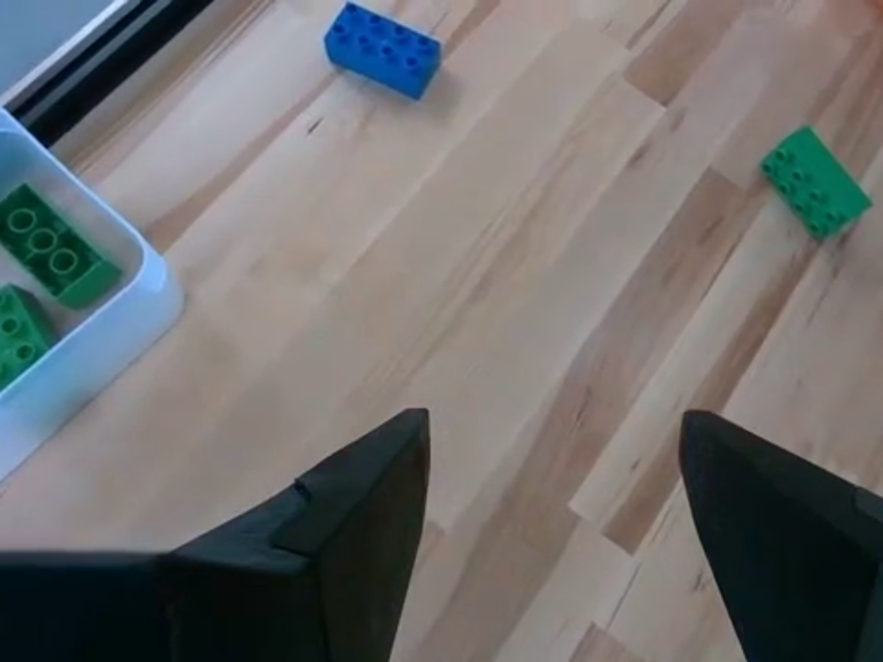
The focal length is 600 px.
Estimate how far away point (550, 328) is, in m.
0.35
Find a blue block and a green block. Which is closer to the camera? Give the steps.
Blue block: pixel (379, 48), depth ≈ 35.8 cm
Green block: pixel (68, 265), depth ≈ 31.6 cm
Depths: 31.6 < 35.8
Answer: green block
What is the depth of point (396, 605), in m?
0.09
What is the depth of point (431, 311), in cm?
34.1
